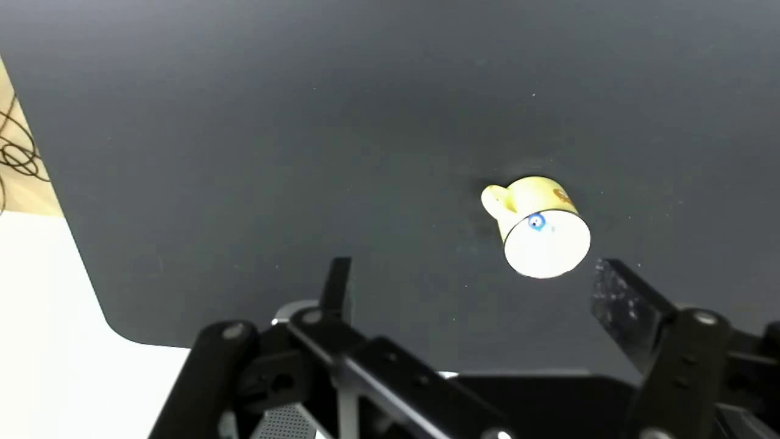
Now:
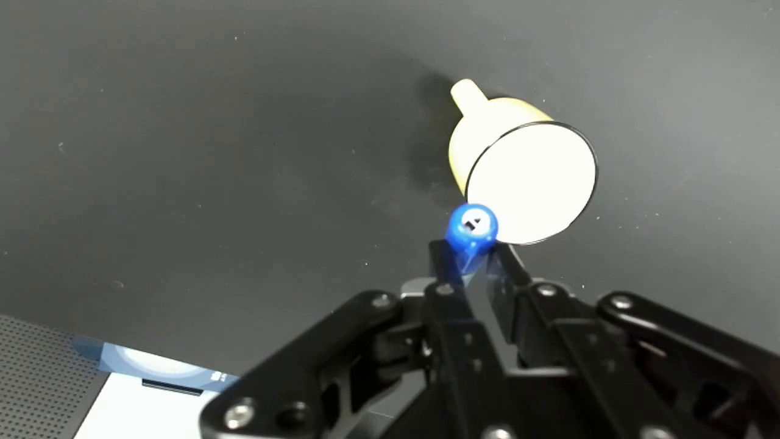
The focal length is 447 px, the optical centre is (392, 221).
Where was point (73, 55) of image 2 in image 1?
[270, 222]
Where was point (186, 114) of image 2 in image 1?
[332, 233]
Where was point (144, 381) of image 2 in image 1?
hidden
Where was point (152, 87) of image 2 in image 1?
[311, 225]
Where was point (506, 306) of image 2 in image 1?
on the gripper
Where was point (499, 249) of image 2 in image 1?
on the gripper
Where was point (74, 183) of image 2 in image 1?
[287, 282]
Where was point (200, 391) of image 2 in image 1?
hidden
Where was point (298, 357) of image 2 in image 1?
on the gripper
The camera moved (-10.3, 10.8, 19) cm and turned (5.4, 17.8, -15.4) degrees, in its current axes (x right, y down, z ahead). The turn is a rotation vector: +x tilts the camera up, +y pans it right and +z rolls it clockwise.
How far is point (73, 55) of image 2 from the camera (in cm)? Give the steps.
Same point in image 1: (270, 222)
Lens distortion: small
Without the rotation = (270, 222) rotated by (-5.4, -17.8, 15.4) degrees = (101, 209)
Disparity in y = 209 - 55 = 154 px
Pixels from centre = 209 - 221 = -12 px
Depth = (focal length * move down - pixels from centre * move ahead) / disparity = (447 * 10.8 - (-12) * 19) / 154 = (4827.6 - (-228)) / 154 = 5055.6 / 154 = 32.8 cm
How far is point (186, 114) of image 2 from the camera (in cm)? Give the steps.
Same point in image 1: (332, 233)
Lens distortion: small
Without the rotation = (332, 233) rotated by (-5.4, -17.8, 15.4) degrees = (173, 240)
Disparity in y = 240 - 114 = 126 px
Pixels from centre = 240 - 221 = 19 px
Depth = (focal length * move down - pixels from centre * move ahead) / disparity = (447 * 10.8 - 19 * 19) / 126 = (4827.6 - 361) / 126 = 4466.6 / 126 = 35.4 cm
